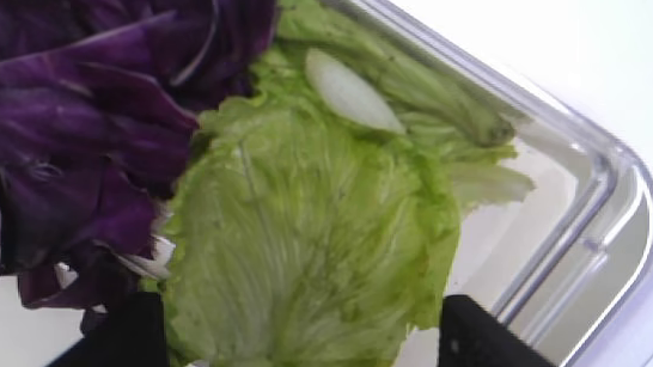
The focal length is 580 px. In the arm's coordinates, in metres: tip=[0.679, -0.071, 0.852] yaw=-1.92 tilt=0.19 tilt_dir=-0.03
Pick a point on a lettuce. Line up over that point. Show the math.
Lettuce: pixel (306, 269)
Going straight down, the gripper lands at: (309, 276)
Offset right in the image: about -0.001 m
Offset up in the image: about 0.002 m
Image right, in the arm's axes = (cos(yaw), sin(yaw)) = (cos(-1.92), sin(-1.92)) = (-0.342, -0.940)
Image up, in the arm's axes = (-sin(yaw), cos(yaw)) = (0.940, -0.342)
Move = offset right * image right + offset up * image up = -0.001 * (-0.342, -0.940) + 0.002 * (0.940, -0.342) = (0.002, 0.000) m
Goal = tip + move = (0.679, -0.071) + (0.002, 0.000) = (0.681, -0.071) m
Length of the move = sqrt(0.002^2 + 0.000^2) = 0.002 m
Already lined up (within 0.02 m)? 0.002 < 0.02, so yes
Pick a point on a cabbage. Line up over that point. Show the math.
Cabbage: pixel (50, 89)
Going straight down, the gripper lands at: (309, 276)
Offset right in the image: about -0.066 m
Offset up in the image: about 0.048 m
Image right, in the arm's axes = (cos(yaw), sin(yaw)) = (cos(-1.92), sin(-1.92)) = (-0.342, -0.940)
Image up, in the arm's axes = (-sin(yaw), cos(yaw)) = (0.940, -0.342)
Move = offset right * image right + offset up * image up = -0.066 * (-0.342, -0.940) + 0.048 * (0.940, -0.342) = (0.068, 0.046) m
Goal = tip + move = (0.679, -0.071) + (0.068, 0.046) = (0.747, -0.025) m
Length of the move = sqrt(0.068^2 + 0.046^2) = 0.082 m
Already lined up (within 0.02 m)? 0.082 >= 0.02, so no
